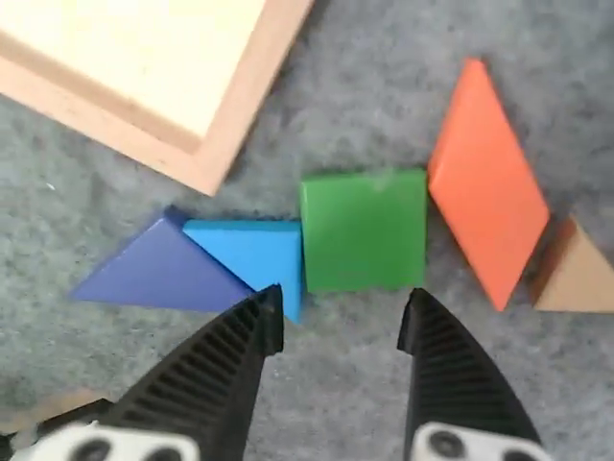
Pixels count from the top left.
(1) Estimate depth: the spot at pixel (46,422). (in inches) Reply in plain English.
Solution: Maybe 7.2 in.
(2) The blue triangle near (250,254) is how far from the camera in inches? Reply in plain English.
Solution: It's 5.2 in away.
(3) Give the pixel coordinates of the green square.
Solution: (365,231)
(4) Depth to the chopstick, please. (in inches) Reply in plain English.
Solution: I can't find the chopstick in this picture.
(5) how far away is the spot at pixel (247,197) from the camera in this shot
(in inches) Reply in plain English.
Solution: Looks like 5.2 in.
